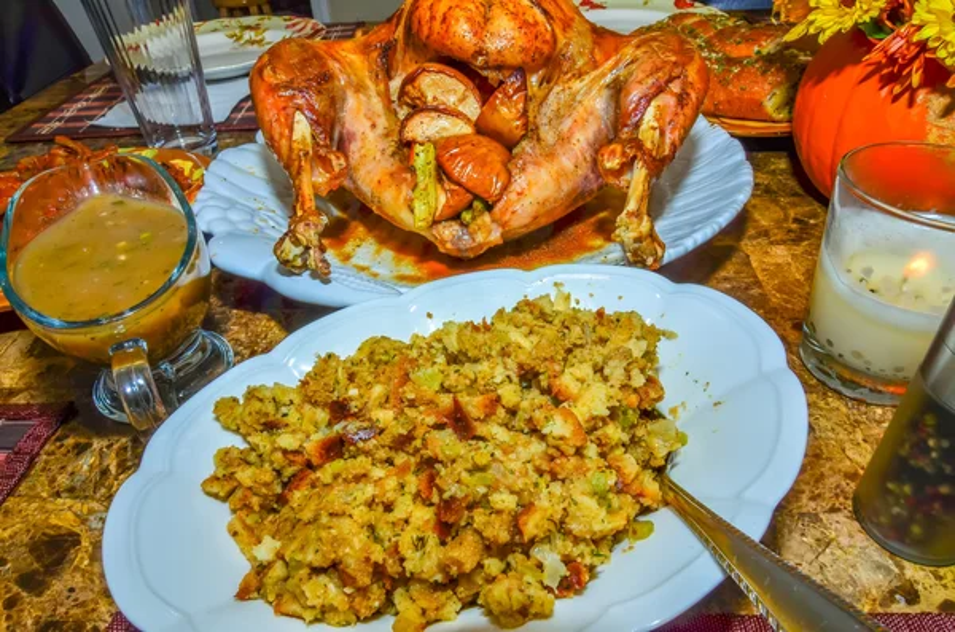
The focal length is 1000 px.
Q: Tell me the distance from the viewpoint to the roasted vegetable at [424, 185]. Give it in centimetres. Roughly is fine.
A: 65 cm.
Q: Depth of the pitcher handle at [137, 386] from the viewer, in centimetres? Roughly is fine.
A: 53 cm.
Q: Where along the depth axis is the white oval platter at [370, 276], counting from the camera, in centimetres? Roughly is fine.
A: 68 cm.
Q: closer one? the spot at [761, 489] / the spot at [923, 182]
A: The spot at [761, 489].
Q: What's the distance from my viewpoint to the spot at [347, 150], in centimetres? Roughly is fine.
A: 69 cm.
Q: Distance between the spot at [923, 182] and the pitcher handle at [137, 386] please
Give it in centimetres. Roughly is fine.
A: 46 cm.
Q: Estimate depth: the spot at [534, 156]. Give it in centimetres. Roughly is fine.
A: 67 cm.
